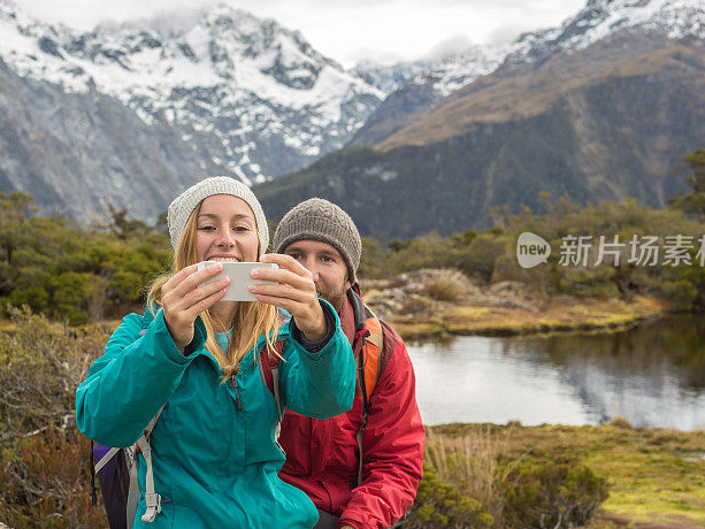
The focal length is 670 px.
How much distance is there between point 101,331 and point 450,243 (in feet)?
135

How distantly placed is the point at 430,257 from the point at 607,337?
1631cm

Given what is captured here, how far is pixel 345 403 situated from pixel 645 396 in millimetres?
16032

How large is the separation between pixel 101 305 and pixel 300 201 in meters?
15.5

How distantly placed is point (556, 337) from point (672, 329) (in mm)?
4738

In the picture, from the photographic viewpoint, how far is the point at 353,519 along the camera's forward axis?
2076 millimetres

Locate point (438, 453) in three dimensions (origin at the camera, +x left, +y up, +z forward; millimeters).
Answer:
(-679, -1499, 5394)

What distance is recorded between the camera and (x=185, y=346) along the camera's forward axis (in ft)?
5.21

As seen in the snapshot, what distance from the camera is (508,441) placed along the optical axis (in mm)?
10197

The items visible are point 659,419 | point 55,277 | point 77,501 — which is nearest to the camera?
point 77,501

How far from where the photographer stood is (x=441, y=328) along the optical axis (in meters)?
25.3

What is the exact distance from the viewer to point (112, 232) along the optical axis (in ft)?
104

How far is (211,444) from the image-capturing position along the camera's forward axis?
175 cm

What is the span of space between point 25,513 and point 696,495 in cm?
653

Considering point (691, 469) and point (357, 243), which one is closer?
point (357, 243)

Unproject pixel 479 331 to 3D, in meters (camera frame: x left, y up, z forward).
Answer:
(-4.67, -2.49, 25.22)

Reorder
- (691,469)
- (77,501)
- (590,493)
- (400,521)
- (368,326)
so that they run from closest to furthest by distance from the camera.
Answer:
(368,326), (77,501), (400,521), (590,493), (691,469)

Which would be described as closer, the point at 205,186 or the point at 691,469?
the point at 205,186

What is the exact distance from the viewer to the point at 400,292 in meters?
30.3

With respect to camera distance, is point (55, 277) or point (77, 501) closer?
point (77, 501)

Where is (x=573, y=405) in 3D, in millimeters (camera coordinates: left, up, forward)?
(-4901, -3134, 15314)

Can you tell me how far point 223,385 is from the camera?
1765mm

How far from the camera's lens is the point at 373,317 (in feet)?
7.89
